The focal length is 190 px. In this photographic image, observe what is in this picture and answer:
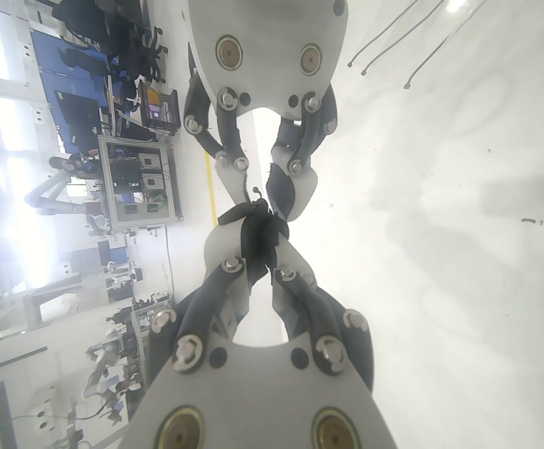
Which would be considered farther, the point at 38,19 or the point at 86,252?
the point at 86,252

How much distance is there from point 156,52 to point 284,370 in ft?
12.76

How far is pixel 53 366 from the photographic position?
3238 mm

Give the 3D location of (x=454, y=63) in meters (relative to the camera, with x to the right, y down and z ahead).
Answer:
(0.214, -0.177, 0.210)

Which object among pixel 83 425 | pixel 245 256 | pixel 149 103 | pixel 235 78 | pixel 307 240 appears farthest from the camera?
pixel 83 425

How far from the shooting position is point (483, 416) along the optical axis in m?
0.22

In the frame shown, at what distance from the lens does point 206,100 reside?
9.7cm

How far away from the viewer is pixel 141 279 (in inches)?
169.98

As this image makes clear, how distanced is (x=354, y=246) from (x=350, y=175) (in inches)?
4.71

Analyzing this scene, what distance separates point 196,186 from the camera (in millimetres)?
2471

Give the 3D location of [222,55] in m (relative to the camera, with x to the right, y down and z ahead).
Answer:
(-0.016, -0.070, 0.080)

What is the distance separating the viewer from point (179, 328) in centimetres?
6.7

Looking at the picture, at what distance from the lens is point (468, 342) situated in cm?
22.7

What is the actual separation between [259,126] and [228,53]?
430 mm

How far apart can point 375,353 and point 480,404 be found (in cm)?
11.5

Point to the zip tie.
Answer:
[256,190]

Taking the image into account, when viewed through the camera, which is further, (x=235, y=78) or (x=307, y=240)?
(x=307, y=240)

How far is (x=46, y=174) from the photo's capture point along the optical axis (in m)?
3.07
